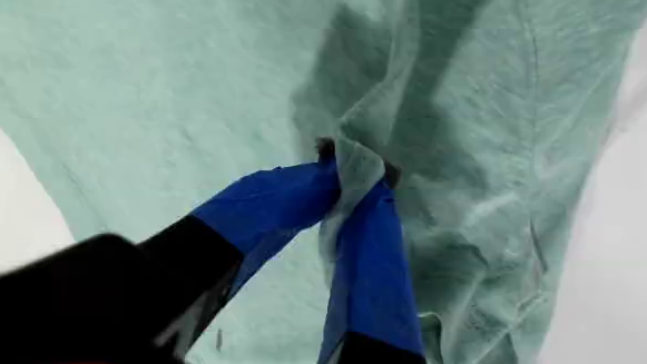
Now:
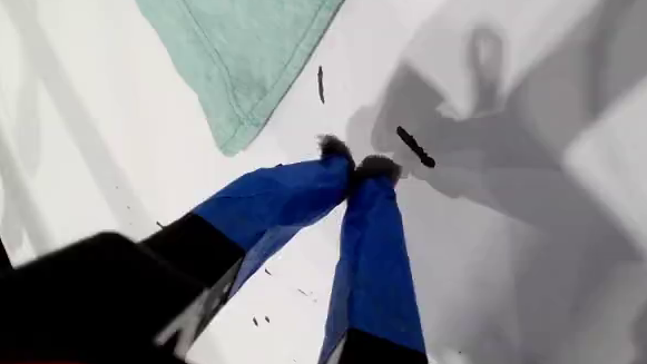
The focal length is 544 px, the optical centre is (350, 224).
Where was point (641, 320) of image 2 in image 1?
out of view
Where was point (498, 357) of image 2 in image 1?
out of view
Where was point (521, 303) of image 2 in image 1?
out of view
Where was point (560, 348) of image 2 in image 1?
out of view
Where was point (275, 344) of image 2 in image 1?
out of view
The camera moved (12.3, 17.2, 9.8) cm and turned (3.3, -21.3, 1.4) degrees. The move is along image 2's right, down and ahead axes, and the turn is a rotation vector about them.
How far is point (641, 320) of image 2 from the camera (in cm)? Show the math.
Match in image 1: out of view, so can't triangulate
Estimated depth: about 13.9 cm
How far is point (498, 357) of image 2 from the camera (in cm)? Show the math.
Match in image 1: out of view, so can't triangulate
Estimated depth: about 17.2 cm
